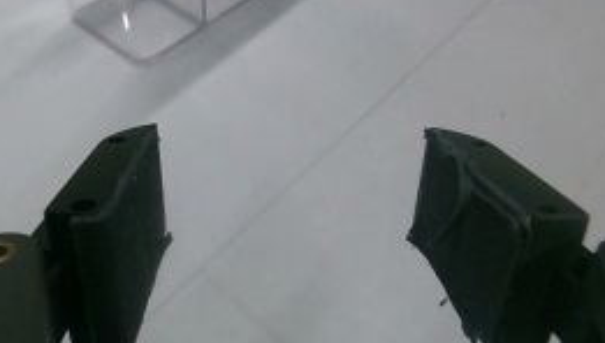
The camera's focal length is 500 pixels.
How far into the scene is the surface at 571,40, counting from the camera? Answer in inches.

11.3 inches

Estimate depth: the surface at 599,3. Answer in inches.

12.3 inches

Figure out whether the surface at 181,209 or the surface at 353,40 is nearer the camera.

the surface at 181,209

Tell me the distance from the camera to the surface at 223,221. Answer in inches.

7.7 inches

